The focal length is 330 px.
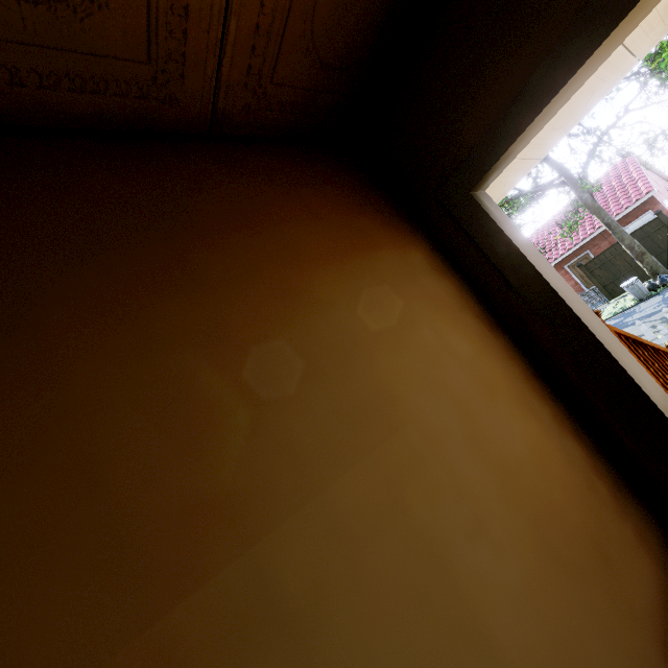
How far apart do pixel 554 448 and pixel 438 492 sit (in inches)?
24.8

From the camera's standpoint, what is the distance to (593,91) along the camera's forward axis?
10.00 ft

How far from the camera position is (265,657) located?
25.3 inches

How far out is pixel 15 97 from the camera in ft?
3.08

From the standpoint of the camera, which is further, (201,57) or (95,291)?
(201,57)

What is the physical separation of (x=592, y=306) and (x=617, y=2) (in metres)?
24.5

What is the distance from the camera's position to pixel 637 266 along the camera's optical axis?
16.9 meters

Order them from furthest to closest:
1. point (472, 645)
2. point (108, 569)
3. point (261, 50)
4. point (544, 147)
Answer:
point (544, 147) > point (261, 50) > point (472, 645) > point (108, 569)

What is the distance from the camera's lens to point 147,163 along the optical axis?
3.75ft

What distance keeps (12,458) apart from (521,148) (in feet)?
6.33

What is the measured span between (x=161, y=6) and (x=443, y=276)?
4.42 feet

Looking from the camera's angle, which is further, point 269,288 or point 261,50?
point 261,50

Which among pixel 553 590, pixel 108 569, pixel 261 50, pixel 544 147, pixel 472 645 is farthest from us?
pixel 544 147

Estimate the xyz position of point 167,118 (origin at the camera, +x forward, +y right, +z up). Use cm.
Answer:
(121, -60, 78)

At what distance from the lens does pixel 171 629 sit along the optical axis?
61 cm

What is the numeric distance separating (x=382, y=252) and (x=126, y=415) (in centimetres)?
112

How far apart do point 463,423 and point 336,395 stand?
1.60ft

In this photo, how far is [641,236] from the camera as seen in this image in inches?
648

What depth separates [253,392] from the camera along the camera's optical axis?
0.90m

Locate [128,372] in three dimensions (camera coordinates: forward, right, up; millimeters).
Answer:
(792, -487, -90)

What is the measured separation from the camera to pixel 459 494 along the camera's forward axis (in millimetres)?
1010

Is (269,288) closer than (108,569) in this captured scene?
No

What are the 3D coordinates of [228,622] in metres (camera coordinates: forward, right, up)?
(0.65, -0.20, -0.56)
